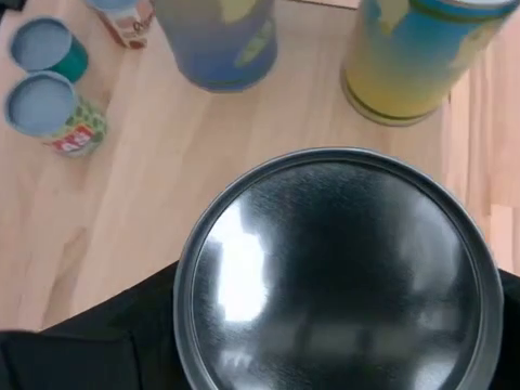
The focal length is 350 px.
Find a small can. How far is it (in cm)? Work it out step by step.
Position in the image: (50, 113)
Endpoints: (36, 137), (77, 94)
Size in the image = sqrt((77 - 36)^2 + (137 - 94)^2) = 59 px
Actual size: about 5.3 cm
Distance from the camera = focal length * actual size / size in the image = 350 * 5.3 / 59 = 31.4 cm
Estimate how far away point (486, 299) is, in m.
0.074
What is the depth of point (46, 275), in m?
0.332
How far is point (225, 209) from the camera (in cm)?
7.6
